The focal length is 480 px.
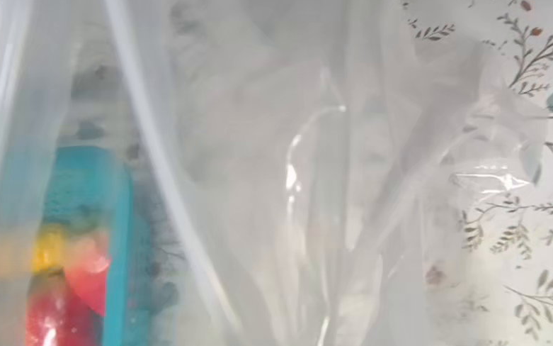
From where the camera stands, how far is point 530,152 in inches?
14.01

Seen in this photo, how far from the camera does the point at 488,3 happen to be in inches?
15.11

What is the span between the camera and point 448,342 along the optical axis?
13.76 inches

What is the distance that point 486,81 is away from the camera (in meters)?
0.37

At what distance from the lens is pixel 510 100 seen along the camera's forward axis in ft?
1.20

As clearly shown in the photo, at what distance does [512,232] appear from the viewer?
0.35 meters

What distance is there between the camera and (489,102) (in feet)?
1.21

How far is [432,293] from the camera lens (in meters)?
0.36
